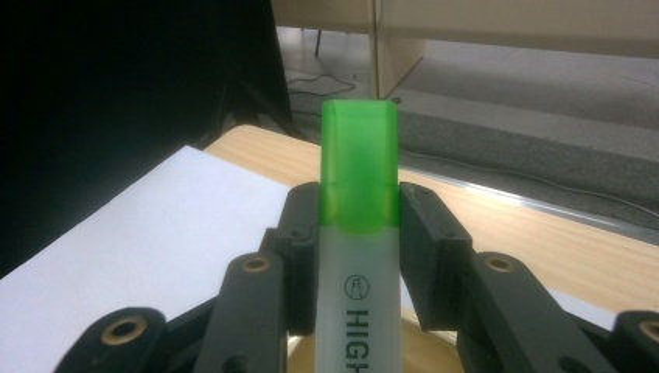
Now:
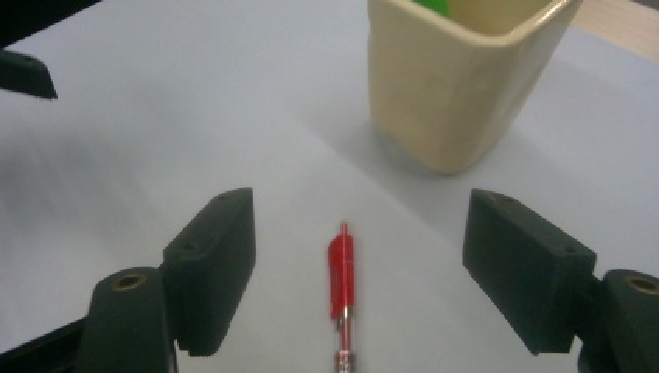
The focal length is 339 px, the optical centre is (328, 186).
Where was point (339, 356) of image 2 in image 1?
out of view
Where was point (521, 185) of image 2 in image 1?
out of view
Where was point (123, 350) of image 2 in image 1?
on the gripper
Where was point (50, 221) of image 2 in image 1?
out of view
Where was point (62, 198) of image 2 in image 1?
out of view
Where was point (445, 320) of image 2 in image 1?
out of view
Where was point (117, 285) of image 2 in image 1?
on the gripper
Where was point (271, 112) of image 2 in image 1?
out of view
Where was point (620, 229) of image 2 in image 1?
out of view
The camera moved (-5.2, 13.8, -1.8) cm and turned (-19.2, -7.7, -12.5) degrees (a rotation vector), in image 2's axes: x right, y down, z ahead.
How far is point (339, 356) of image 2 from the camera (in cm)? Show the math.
Same point in image 1: out of view, so can't triangulate
Depth by eye ≈ 17.9 cm
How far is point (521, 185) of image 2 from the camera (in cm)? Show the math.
Same point in image 1: out of view, so can't triangulate
Depth by eye ≈ 22.6 cm
